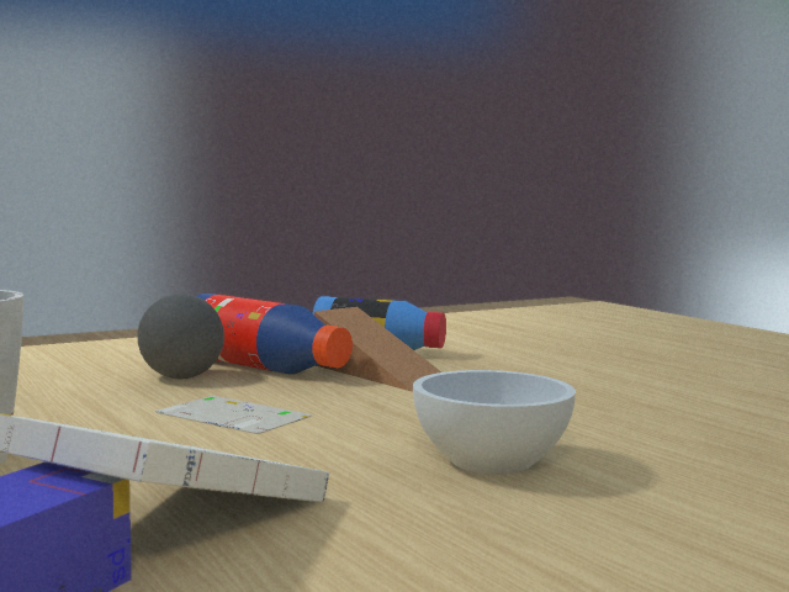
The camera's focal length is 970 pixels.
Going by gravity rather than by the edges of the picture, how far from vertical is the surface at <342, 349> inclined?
Around 0 deg.
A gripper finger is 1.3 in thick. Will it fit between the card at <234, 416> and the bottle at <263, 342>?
Yes.
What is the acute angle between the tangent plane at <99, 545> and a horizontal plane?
Around 90 deg.
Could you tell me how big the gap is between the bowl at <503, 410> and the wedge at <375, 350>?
Around 5.1 in.
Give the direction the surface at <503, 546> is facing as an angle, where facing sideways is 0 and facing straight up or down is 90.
Around 90 deg.
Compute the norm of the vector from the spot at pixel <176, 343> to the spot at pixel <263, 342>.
Around 2.6 in.
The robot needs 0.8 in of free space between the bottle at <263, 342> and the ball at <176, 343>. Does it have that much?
No.
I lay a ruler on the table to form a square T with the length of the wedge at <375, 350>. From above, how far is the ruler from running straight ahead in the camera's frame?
Around 48 deg.
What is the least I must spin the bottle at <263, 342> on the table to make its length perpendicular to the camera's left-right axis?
Around 53 deg.
